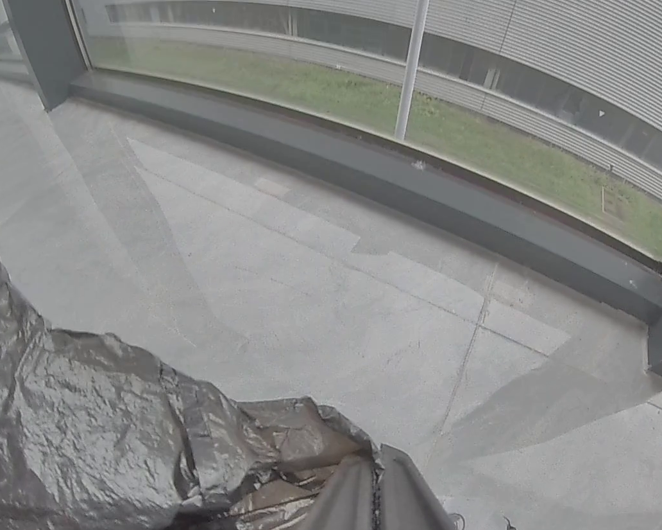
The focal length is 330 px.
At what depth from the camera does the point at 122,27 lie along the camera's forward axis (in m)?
0.591

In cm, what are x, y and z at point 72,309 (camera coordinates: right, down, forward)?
(-35.1, 5.7, 39.1)

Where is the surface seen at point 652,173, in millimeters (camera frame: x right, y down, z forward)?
(422, -127, 313)

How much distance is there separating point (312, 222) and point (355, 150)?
0.441 ft

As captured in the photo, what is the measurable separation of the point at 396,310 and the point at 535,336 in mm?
184

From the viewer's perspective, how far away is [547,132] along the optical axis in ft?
1.215

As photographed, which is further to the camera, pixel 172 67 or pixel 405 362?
pixel 172 67

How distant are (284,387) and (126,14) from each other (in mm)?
805

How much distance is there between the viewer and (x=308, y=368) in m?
0.363

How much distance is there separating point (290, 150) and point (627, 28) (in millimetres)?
480

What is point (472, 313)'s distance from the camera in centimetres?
39.1

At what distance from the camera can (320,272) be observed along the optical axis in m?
0.435

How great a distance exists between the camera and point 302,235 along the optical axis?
18.49 inches

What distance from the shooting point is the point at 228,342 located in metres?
0.380

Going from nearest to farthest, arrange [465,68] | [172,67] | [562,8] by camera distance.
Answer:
[562,8] → [465,68] → [172,67]

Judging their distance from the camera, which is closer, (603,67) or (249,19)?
(603,67)

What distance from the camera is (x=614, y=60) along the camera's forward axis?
0.263 metres

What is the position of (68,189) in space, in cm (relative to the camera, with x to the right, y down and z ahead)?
(-46.8, -13.4, 50.6)

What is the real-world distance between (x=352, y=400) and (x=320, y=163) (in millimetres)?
341

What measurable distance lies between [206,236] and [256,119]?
22.6 cm

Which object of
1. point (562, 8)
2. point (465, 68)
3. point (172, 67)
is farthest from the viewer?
point (172, 67)

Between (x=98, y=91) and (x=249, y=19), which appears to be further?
(x=98, y=91)

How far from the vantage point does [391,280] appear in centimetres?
42.4
